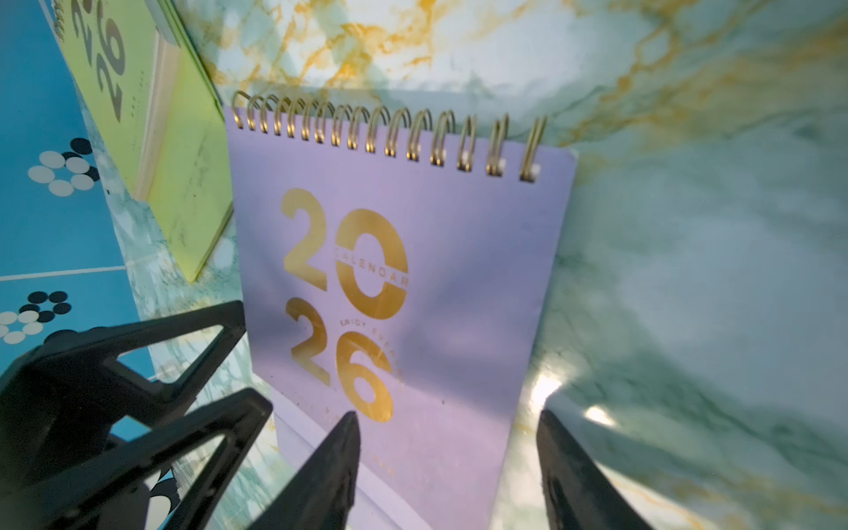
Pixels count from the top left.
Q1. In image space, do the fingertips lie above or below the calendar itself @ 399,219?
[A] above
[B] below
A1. [B] below

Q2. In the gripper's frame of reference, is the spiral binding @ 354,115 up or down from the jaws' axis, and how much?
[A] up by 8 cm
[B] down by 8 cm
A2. [A] up by 8 cm

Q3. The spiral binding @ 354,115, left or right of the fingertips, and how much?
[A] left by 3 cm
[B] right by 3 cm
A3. [A] left by 3 cm

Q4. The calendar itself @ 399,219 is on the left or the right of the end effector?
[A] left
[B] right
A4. [A] left

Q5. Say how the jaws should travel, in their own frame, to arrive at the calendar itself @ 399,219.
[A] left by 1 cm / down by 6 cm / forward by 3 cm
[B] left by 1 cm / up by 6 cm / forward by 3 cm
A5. [B] left by 1 cm / up by 6 cm / forward by 3 cm

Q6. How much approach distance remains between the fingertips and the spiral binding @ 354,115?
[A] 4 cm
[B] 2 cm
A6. [A] 4 cm

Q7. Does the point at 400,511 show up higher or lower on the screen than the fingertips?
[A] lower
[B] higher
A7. [A] lower

